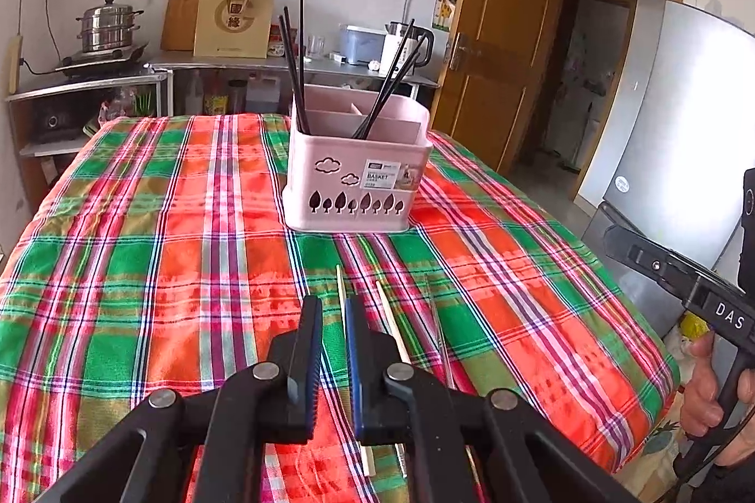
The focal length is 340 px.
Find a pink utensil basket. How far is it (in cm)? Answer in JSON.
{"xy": [345, 184], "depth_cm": 35.1}
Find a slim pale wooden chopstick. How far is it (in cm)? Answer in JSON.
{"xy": [366, 453], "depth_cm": 17.7}
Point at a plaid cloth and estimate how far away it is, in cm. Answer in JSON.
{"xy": [159, 268], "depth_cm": 27.9}
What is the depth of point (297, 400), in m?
0.07
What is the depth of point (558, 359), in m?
0.26
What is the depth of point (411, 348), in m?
0.26
